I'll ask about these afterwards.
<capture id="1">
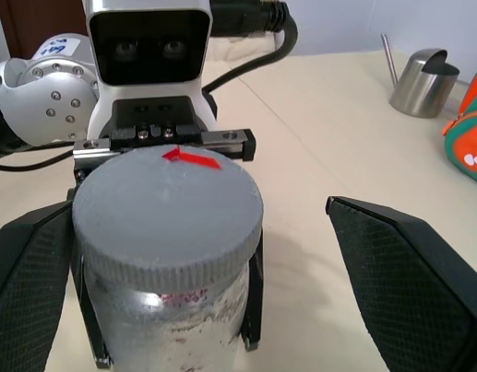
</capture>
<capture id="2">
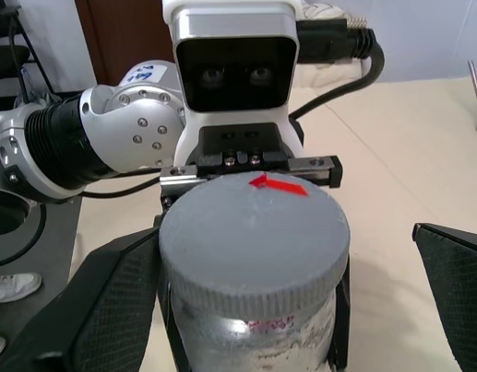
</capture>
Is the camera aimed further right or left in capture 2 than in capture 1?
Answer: left
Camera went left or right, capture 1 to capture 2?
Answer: left
